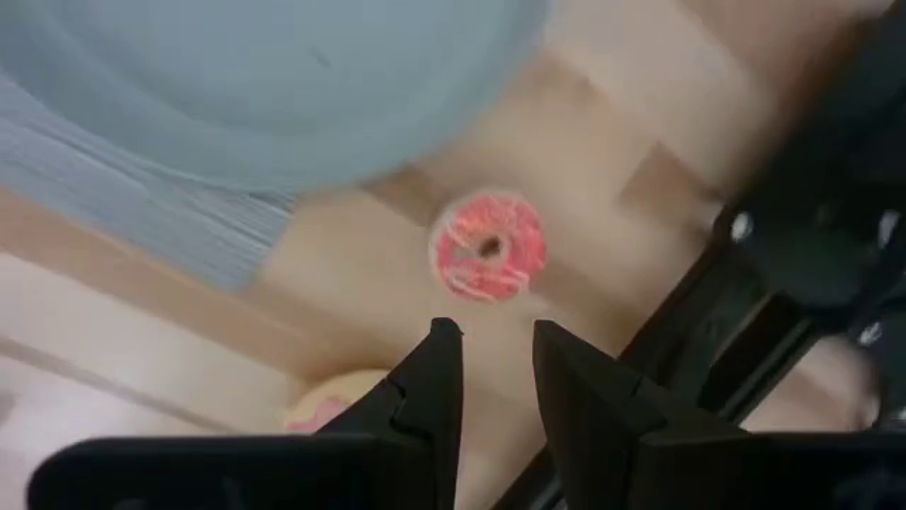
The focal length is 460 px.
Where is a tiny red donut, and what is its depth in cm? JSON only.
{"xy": [489, 247], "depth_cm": 19.0}
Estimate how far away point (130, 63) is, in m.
0.154
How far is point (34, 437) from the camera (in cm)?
20.3
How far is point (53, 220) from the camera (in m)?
0.172
